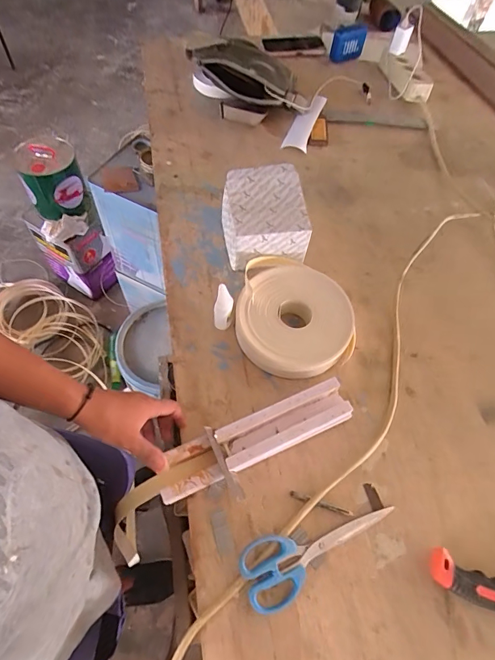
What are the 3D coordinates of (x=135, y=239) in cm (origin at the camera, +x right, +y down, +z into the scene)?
(-31.4, -25.2, 108.9)

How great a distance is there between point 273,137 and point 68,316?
105.1cm

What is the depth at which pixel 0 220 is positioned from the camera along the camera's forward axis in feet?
6.081

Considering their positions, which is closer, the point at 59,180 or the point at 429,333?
the point at 429,333

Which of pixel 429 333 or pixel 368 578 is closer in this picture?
pixel 368 578

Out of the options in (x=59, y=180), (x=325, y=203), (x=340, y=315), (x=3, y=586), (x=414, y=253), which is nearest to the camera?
(x=3, y=586)

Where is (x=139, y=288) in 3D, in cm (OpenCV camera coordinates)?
(-35.4, -13.7, 128.1)

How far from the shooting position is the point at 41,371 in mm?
430

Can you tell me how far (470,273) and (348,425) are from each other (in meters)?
0.393

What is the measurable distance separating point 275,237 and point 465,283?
1.202 ft

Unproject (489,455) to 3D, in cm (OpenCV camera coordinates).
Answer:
(33.7, 17.6, 54.3)

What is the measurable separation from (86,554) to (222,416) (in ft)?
0.777

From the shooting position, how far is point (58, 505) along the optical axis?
0.336 m

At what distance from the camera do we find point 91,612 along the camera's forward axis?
44.4cm

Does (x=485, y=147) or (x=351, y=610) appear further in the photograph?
(x=485, y=147)

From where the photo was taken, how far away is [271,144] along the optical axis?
2.825ft

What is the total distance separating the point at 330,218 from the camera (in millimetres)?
771

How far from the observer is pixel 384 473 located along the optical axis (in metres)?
0.529

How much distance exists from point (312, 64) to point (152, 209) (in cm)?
61.8

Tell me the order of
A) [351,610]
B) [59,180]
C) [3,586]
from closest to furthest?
1. [3,586]
2. [351,610]
3. [59,180]

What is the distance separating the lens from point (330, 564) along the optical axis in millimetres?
470

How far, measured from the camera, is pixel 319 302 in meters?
0.608

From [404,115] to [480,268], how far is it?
48.8 centimetres
